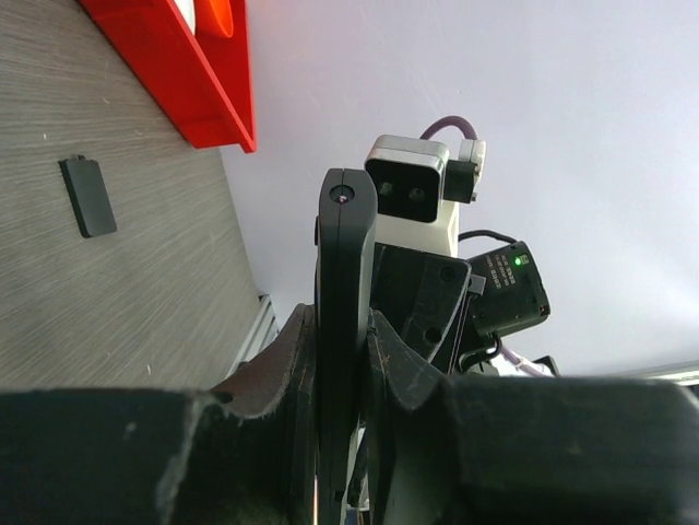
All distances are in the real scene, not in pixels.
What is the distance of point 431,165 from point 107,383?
10.67 inches

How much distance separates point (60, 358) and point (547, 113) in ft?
2.348

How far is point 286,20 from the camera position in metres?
0.643

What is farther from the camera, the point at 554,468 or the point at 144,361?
the point at 144,361

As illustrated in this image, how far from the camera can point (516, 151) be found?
0.702 m

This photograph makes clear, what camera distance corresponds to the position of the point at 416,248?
25.1 cm

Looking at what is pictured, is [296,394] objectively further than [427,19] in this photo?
No

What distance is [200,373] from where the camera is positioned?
0.455m

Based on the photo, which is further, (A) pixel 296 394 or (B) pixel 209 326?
(B) pixel 209 326

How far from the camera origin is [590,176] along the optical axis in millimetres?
712

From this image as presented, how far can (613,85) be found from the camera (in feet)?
2.190

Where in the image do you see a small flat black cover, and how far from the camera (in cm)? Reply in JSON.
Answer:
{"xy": [89, 197], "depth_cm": 31.5}

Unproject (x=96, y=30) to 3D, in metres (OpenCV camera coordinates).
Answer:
(-0.220, -0.203, 0.367)

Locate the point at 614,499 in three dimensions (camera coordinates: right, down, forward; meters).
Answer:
(0.018, 0.016, 0.030)

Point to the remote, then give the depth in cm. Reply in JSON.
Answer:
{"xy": [346, 264], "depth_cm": 9.6}

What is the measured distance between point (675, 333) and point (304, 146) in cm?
77.0

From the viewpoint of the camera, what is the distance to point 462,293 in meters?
0.216

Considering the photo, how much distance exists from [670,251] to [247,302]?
28.94 inches

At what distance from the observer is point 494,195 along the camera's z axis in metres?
0.724
